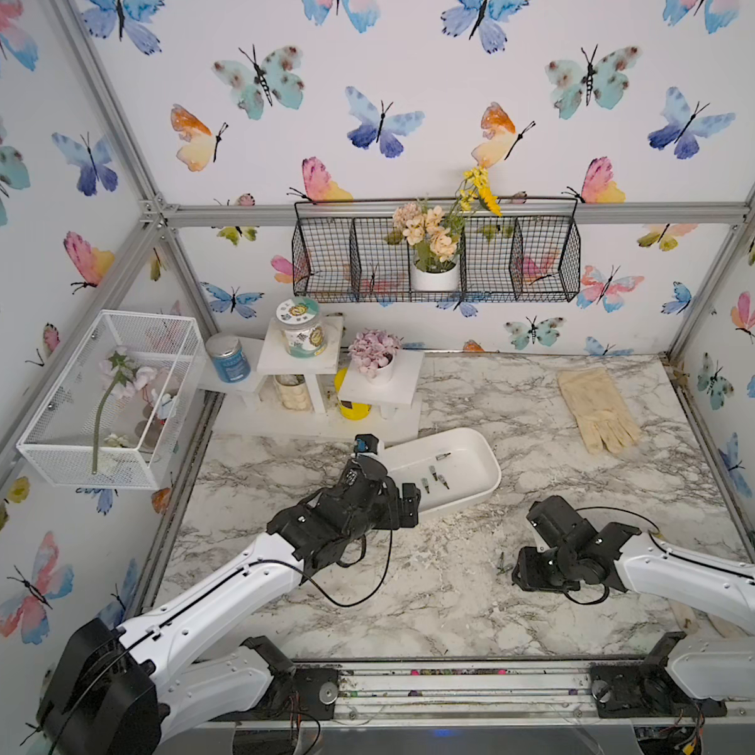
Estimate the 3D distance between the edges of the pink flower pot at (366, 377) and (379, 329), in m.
0.093
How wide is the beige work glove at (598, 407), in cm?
12.7
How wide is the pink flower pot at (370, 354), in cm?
8.9
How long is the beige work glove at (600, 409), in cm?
24.0
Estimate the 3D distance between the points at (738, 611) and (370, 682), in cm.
55.7
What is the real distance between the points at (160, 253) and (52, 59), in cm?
35.0
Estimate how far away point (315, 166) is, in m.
0.910
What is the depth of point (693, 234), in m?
1.013
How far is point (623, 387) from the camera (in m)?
1.164
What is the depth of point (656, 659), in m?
0.657
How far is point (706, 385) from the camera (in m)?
1.147
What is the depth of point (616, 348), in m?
1.237
